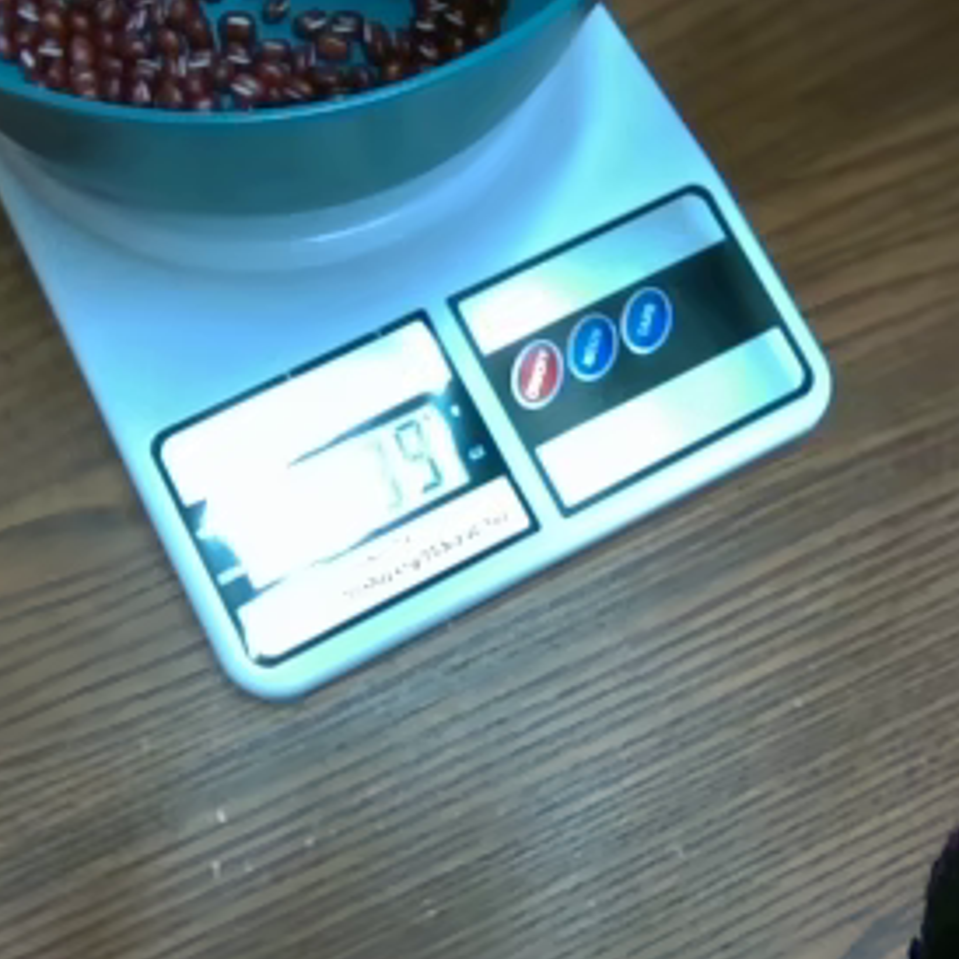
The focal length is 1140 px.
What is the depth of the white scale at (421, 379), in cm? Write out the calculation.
Real size ≈ 15.0 cm
Edges: (108, 419), (687, 129)
Size in pixels = √((687 − 108)² + (419 − 129)²) = 648 px
Depth = focal length × real size ÷ size in pixels = 1140 × 15.0 ÷ 648 = 26.4 cm
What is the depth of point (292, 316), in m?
0.253
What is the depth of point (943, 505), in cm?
26.7
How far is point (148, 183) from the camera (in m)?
0.205
